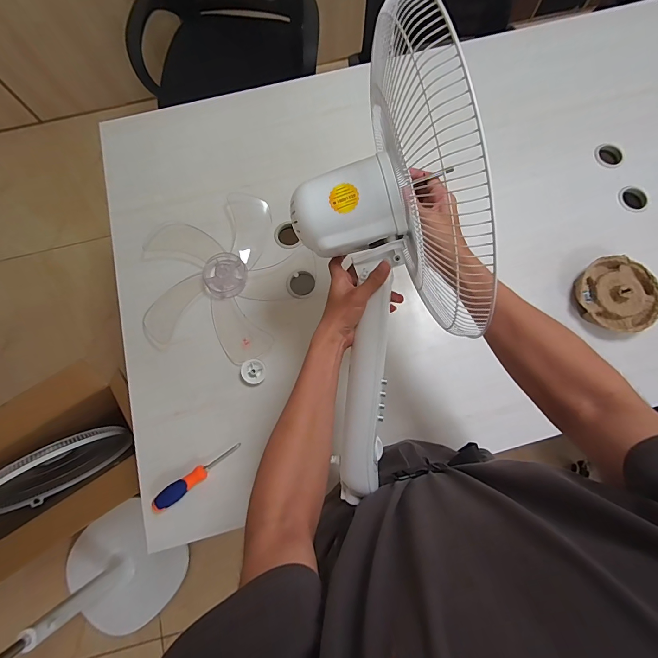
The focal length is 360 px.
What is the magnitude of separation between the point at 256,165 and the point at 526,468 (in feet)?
2.733

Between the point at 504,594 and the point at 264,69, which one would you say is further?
the point at 264,69

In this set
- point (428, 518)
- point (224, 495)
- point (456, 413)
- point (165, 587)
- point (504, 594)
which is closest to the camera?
point (504, 594)

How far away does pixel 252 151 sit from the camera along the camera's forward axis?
88.9 centimetres

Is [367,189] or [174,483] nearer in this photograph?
[367,189]

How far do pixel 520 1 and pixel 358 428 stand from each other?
2099mm

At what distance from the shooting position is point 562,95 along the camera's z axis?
1.286 meters

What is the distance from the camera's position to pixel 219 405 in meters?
0.737

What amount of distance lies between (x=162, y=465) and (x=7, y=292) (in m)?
1.441

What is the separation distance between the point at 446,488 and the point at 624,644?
0.231 metres

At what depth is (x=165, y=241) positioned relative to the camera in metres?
0.807

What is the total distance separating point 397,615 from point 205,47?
1.754 m

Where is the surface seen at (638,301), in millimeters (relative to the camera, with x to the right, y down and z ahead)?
(633, -59, 737)

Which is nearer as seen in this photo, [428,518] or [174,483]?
[428,518]

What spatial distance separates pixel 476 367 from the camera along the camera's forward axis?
740 mm

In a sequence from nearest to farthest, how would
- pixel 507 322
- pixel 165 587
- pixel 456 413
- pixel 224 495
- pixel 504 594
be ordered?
pixel 504 594, pixel 507 322, pixel 224 495, pixel 456 413, pixel 165 587

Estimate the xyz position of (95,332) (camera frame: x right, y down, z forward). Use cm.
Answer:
(-100.9, 1.0, 156.8)

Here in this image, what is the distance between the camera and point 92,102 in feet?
5.128

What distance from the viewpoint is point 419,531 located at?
0.352 meters

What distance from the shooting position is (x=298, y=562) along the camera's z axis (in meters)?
0.329

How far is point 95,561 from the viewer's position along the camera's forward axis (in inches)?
51.79

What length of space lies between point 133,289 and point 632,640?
2.806ft

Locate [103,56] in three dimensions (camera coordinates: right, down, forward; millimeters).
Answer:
(-916, -1109, 1415)
